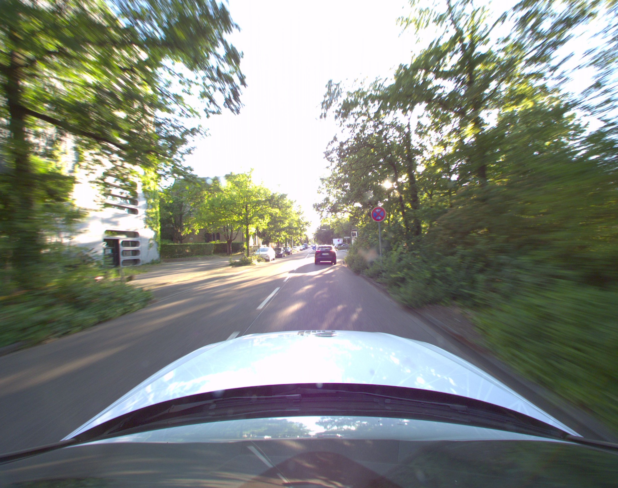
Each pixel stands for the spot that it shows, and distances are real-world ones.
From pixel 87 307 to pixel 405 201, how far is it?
11.7m

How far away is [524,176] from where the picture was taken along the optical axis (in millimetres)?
4988

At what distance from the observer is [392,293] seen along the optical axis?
6.17 metres

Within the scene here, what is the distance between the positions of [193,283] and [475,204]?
1072 centimetres

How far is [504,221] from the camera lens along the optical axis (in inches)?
165

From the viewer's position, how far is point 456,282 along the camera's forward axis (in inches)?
192

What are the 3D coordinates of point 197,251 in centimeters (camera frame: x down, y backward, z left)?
(111, -3074, 1540)

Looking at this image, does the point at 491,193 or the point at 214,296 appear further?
the point at 214,296

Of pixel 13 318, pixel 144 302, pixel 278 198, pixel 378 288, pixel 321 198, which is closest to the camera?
pixel 13 318

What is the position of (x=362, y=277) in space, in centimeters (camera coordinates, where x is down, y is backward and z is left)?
(158, -1071, -229)

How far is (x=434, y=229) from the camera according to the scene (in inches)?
254

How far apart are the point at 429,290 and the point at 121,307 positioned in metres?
7.38

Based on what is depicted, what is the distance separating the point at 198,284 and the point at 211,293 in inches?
110

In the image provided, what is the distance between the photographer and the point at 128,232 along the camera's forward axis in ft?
65.6

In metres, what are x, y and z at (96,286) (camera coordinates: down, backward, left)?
(1.19, -6.34, 5.94)

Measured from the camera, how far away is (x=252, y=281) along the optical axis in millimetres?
10334

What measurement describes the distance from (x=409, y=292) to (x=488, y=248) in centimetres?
183

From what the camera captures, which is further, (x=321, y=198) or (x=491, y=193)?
(x=321, y=198)

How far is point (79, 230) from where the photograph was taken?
5.91 m

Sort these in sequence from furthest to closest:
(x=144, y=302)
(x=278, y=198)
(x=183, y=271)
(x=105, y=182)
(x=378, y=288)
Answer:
(x=278, y=198) > (x=183, y=271) > (x=105, y=182) > (x=378, y=288) > (x=144, y=302)

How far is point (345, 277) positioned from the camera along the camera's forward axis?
10886 mm

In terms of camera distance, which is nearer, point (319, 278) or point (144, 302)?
point (144, 302)

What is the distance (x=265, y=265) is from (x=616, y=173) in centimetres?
1850
